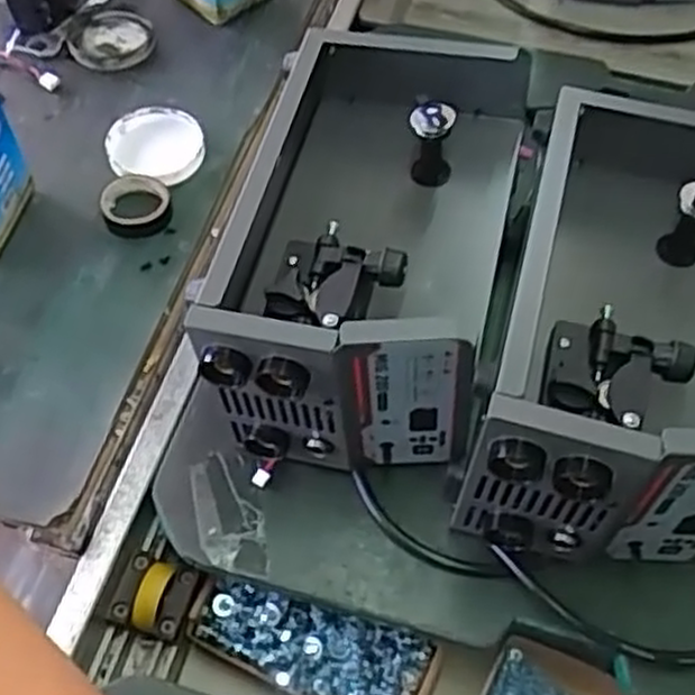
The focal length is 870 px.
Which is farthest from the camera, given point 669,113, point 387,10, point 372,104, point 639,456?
point 387,10

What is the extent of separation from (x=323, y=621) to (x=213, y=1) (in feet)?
1.973

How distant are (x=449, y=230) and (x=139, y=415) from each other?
0.898 feet

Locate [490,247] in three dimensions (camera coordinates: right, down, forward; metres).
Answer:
(0.107, -0.075, 0.652)

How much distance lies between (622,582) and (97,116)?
594 millimetres

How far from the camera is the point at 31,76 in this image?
0.831m

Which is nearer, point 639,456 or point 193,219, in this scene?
point 639,456

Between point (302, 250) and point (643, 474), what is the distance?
0.254 metres

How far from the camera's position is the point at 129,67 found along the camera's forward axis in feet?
2.730

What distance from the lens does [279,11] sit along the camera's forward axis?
0.895 m

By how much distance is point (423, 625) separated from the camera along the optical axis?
0.571 m

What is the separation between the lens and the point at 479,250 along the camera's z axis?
2.138 ft

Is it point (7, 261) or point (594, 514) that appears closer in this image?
point (594, 514)

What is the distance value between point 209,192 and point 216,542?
32.8cm

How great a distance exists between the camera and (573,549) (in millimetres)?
564

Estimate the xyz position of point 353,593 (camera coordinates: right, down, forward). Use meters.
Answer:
(0.003, 0.164, 0.579)

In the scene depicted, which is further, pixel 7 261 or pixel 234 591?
pixel 7 261

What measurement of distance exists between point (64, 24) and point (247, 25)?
7.26 inches

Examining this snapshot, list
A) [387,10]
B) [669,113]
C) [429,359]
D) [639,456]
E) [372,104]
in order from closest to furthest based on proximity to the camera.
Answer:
1. [639,456]
2. [429,359]
3. [669,113]
4. [372,104]
5. [387,10]

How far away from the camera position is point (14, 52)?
84.2 cm

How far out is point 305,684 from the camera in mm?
603

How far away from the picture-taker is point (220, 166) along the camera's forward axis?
0.773 m

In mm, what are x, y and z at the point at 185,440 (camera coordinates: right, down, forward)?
(-119, 68, 636)
